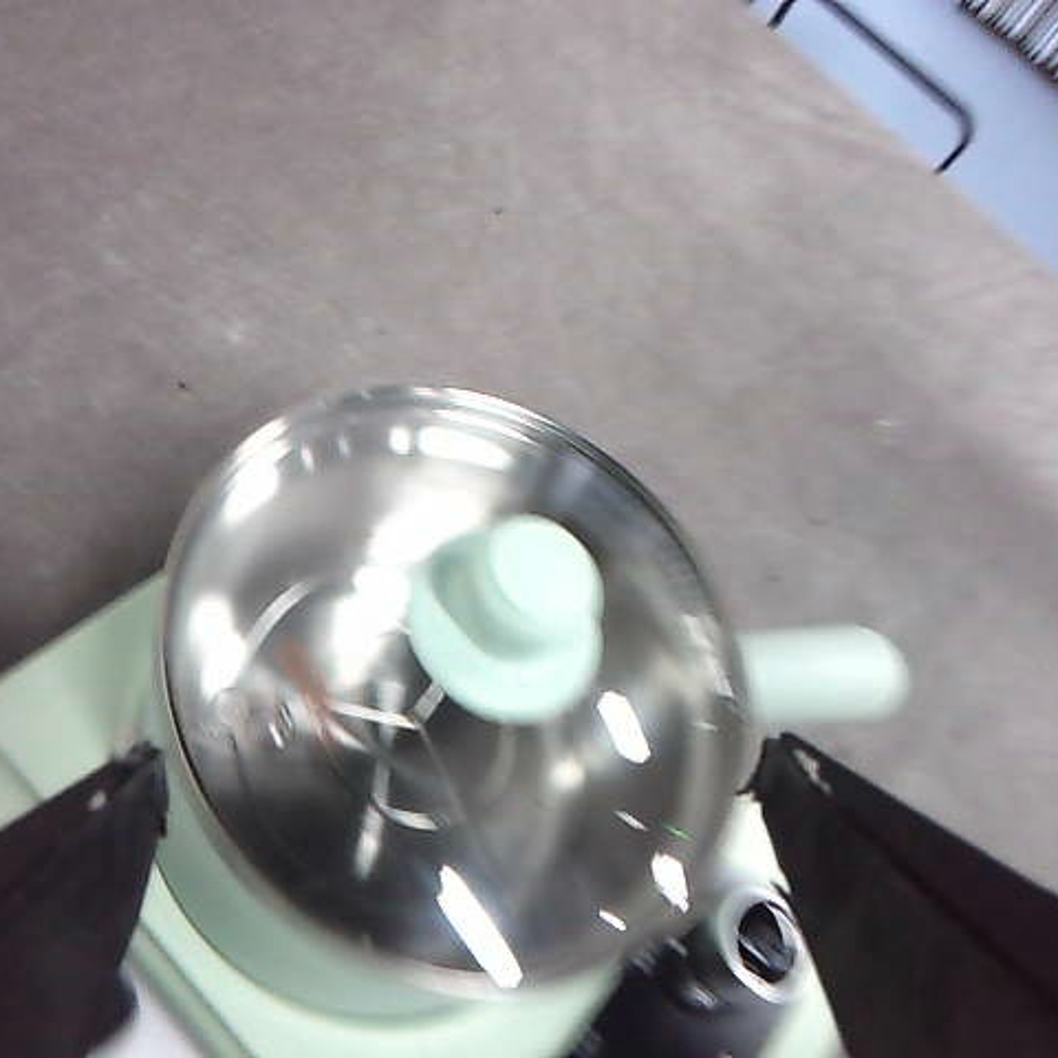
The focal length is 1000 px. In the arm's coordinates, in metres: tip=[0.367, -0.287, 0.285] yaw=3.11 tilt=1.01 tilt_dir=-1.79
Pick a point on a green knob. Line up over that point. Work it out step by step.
Green knob: at (505, 616)
Where the gripper would land: (321, 977)
Gap right in the image ≈ 0.028 m
Gap up in the image ≈ 0.067 m
Image right, in the arm's axes = (cos(yaw), sin(yaw)) = (cos(3.11), sin(3.11)) = (-1.000, 0.032)
Image up, in the arm's axes = (-sin(yaw), cos(yaw)) = (-0.032, -1.000)
Move = gap right * image right + gap up * image up = 0.028 * (-1.000, 0.032) + 0.067 * (-0.032, -1.000) = (-0.030, -0.066) m
Goal = tip + move = (0.367, -0.287) + (-0.030, -0.066) = (0.337, -0.353) m
Distance to move = sqrt((-0.030)^2 + (-0.066)^2) = 0.072 m
Lined up before the move (within 0.02 m)? 0.072 >= 0.02, so no
